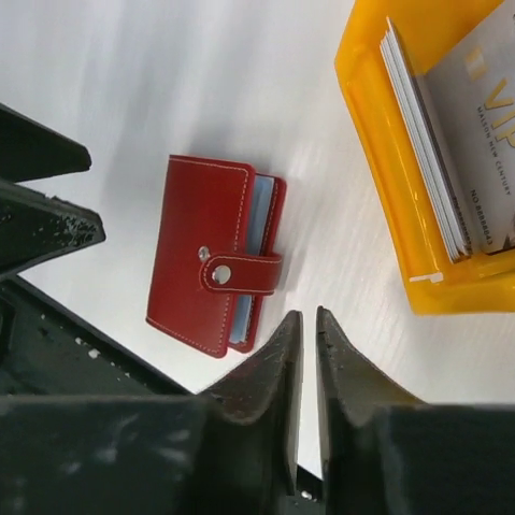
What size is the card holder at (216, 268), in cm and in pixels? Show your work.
Real span ≈ 10.5 cm
Edges: (204, 352), (232, 163)
Span in pixels = √((232 − 204)² + (352 − 163)²) = 191 px
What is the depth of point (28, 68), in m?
0.330
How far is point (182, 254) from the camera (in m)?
0.244
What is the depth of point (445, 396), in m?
0.202
